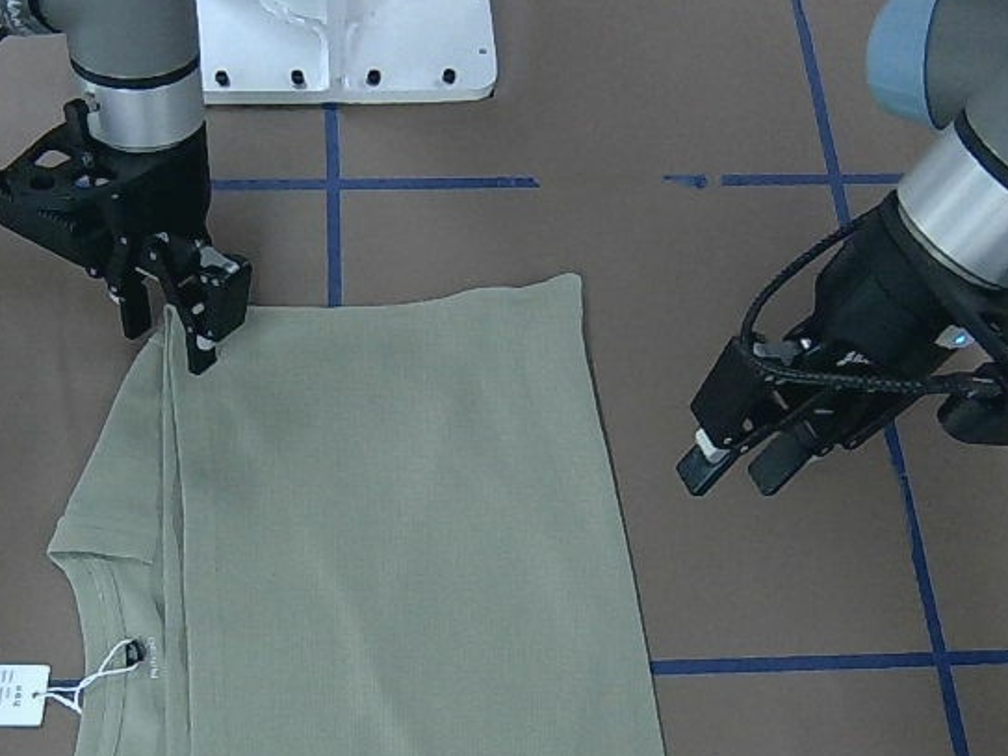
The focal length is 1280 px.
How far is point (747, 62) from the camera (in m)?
1.070
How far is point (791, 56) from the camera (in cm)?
107.5
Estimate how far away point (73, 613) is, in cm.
84.2
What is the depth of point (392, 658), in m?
0.829
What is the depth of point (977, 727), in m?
0.841
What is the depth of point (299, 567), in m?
0.856
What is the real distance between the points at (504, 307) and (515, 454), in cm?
11.7
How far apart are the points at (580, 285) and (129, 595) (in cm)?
39.6
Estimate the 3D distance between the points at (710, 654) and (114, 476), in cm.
42.1
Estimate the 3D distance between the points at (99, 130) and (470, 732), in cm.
42.9
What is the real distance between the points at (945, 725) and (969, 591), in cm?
9.9
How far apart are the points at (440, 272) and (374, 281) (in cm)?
5.2
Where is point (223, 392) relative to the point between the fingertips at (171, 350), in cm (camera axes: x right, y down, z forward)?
3.8, 3.1, -0.6
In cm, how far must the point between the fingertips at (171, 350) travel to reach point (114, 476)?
10.2
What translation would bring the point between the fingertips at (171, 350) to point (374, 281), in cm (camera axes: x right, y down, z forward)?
14.2, -5.8, 5.1
